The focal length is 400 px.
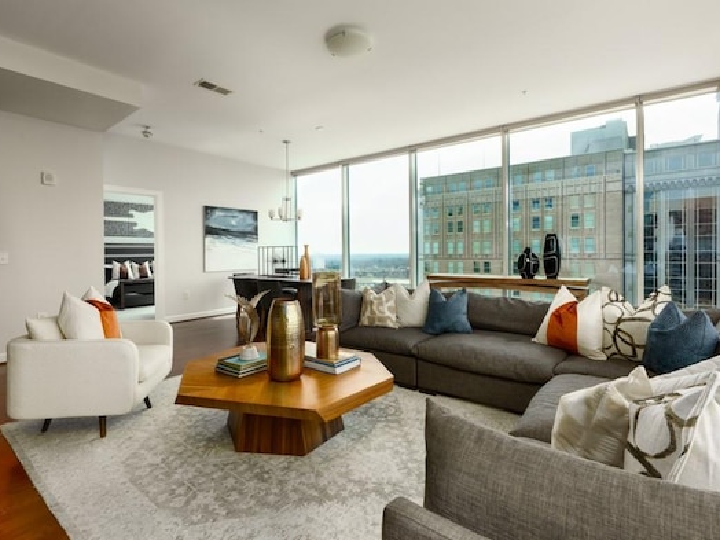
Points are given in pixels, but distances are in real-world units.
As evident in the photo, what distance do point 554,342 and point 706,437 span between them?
2.33m

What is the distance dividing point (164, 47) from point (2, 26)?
113cm

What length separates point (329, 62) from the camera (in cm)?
363

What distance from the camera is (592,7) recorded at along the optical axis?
2.97 meters

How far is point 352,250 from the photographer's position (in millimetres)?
7450

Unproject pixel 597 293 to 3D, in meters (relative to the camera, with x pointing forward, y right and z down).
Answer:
(2.83, 1.58, 0.16)

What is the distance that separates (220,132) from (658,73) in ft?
16.7

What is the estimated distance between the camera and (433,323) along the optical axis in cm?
341

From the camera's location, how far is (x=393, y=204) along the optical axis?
22.4 feet

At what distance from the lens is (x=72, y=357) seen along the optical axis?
2.19m

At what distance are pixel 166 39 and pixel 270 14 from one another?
3.02ft

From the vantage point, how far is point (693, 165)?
4487 mm

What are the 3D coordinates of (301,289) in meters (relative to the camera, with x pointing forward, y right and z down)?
(4.89, -0.73, 0.24)

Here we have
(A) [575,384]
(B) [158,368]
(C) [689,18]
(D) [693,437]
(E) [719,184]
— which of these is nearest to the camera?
(D) [693,437]

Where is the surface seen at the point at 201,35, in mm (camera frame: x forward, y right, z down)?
(3073, -1254, -1847)

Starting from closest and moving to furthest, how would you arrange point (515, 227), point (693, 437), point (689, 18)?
point (693, 437), point (689, 18), point (515, 227)

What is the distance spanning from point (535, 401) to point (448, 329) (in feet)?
4.46

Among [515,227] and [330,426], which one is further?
[515,227]

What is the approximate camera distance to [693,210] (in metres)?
4.50

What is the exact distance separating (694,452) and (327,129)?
18.0 ft

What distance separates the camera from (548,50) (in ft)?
11.7

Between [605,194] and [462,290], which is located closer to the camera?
[462,290]
